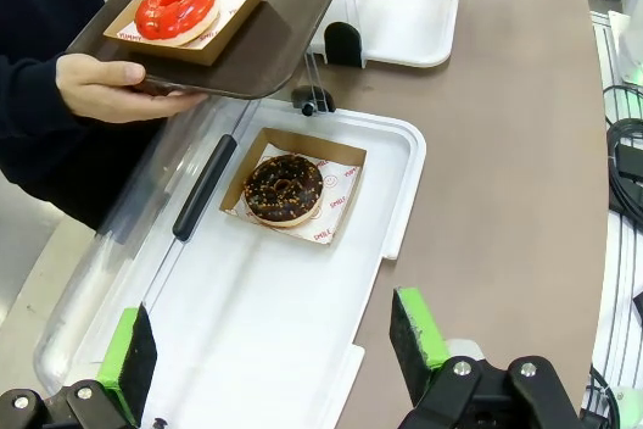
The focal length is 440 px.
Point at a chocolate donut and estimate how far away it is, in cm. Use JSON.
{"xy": [283, 190], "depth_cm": 51.1}
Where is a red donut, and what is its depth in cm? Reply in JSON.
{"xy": [180, 9], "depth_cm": 41.3}
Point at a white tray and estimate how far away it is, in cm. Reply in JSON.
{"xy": [256, 307], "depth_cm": 46.9}
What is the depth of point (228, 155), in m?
0.354
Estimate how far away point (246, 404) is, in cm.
41.2
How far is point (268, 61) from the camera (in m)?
0.405
